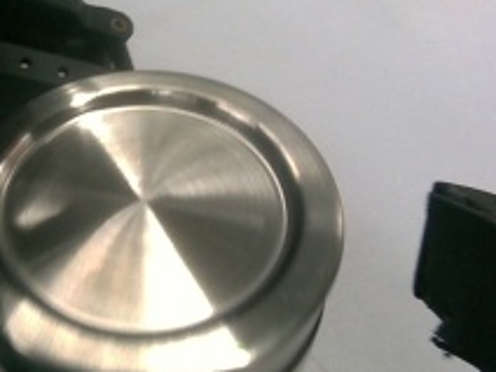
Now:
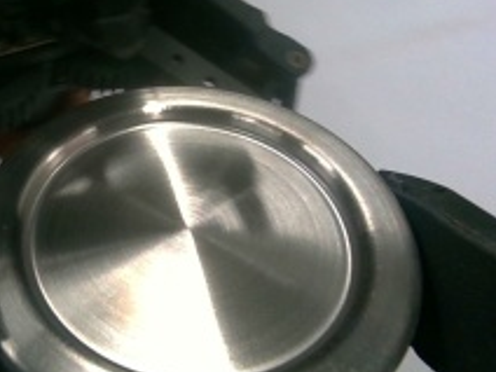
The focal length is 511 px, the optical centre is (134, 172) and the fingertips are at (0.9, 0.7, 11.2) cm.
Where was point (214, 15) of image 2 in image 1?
[38, 10]
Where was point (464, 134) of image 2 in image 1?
[269, 70]
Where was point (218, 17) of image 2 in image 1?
[43, 10]
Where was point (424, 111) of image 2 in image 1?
[233, 56]
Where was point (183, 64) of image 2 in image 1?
[32, 64]
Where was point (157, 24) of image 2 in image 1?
out of view
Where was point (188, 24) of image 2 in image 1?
[17, 25]
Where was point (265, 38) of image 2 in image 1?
[87, 15]
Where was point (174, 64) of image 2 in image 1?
[24, 67]
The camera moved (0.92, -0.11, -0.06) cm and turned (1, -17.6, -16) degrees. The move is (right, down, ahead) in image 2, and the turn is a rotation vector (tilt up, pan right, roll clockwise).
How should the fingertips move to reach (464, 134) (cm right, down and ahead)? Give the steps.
In image 1: (269, 70)
Lens distortion: small, but the parallax is too slight for a reliable depth
Depth by eye ≈ 29.4 cm
Right of the camera ≈ 19.2 cm
Down from the camera ≈ -2.2 cm
Offset = (right, down, depth) - fingertips = (19.2, -2.2, 29.4) - (0.9, 0.7, 11.2) = (18.3, -2.9, 18.2) cm
Between the fingers? no
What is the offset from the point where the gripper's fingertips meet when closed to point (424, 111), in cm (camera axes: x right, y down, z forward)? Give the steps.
In image 1: (233, 56)
Lens distortion: small, but the parallax is too slight for a reliable depth
Depth by eye ≈ 31.1 cm
Right of the camera ≈ 17.8 cm
Down from the camera ≈ -3.8 cm
Offset = (right, down, depth) - fingertips = (17.8, -3.8, 31.1) - (0.9, 0.7, 11.2) = (16.9, -4.5, 19.9) cm
Between the fingers? no
